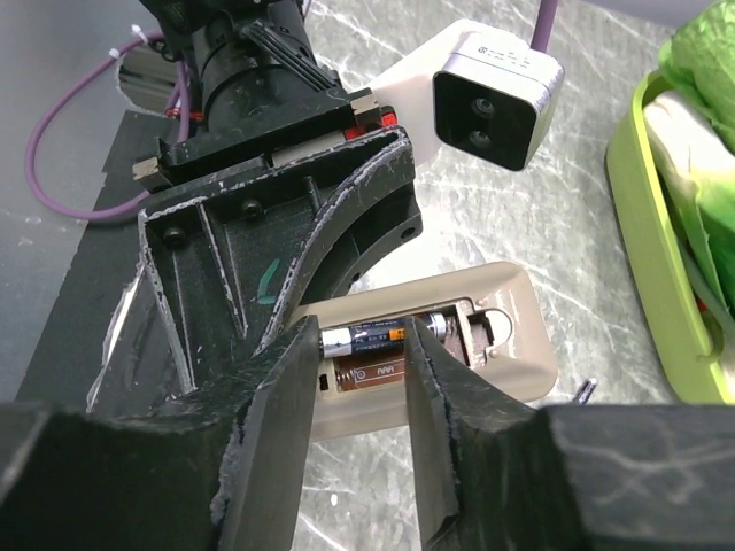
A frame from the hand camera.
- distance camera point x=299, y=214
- Point x=299, y=214 sits about 16 cm away.
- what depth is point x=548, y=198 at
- Its depth is about 46 cm.
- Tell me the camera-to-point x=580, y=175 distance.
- Close to 48 cm.
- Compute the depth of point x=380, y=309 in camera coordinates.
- That's 16 cm.
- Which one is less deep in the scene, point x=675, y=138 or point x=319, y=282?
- The closer one is point x=319, y=282.
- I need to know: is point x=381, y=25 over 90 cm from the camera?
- no
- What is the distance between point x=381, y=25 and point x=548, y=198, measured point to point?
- Just about 26 cm.
